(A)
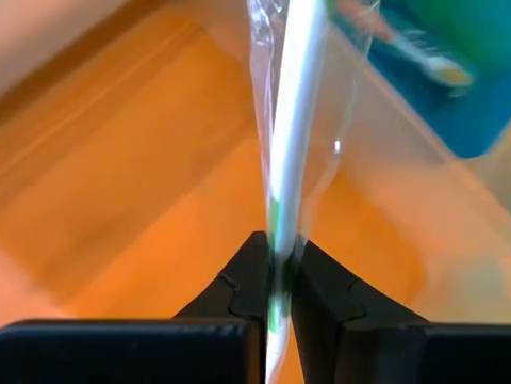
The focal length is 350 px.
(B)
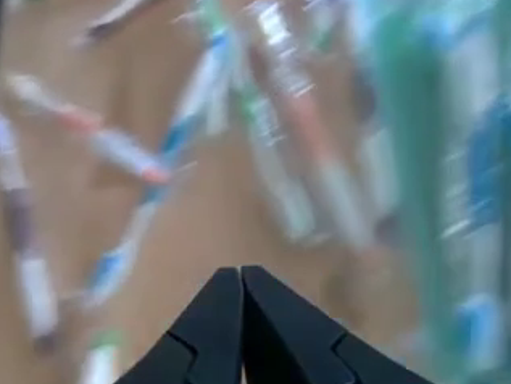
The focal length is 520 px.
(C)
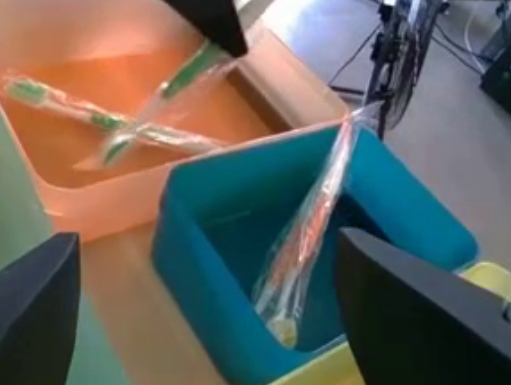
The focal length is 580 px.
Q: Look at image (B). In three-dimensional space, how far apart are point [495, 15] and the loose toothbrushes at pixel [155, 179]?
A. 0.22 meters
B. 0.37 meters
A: A. 0.22 meters
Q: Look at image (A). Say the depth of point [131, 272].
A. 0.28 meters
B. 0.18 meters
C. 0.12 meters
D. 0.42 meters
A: B. 0.18 meters
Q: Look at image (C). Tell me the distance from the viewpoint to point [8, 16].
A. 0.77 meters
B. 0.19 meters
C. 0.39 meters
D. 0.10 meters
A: C. 0.39 meters
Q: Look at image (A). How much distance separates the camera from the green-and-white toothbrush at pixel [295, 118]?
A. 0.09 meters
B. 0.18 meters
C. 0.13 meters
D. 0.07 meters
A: A. 0.09 meters
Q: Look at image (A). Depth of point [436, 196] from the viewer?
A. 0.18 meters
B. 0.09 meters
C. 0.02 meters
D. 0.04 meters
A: A. 0.18 meters
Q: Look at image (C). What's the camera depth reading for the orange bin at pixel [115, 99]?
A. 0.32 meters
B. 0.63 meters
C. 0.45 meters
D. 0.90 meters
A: C. 0.45 meters
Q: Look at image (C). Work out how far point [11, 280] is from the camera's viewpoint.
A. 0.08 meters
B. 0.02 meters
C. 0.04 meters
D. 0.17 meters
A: A. 0.08 meters
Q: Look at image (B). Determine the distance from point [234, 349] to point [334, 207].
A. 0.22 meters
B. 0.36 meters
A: A. 0.22 meters
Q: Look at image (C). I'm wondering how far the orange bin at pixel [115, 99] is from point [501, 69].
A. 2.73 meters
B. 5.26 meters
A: A. 2.73 meters
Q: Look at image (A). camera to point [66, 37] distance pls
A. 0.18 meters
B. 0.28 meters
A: A. 0.18 meters
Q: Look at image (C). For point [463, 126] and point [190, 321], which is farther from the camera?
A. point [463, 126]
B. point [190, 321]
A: A. point [463, 126]
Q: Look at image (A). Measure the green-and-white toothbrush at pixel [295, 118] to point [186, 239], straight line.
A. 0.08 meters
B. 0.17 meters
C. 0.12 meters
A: C. 0.12 meters
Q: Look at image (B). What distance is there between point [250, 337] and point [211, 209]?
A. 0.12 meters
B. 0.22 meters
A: B. 0.22 meters
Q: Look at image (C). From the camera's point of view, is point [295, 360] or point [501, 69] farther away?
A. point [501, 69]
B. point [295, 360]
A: A. point [501, 69]
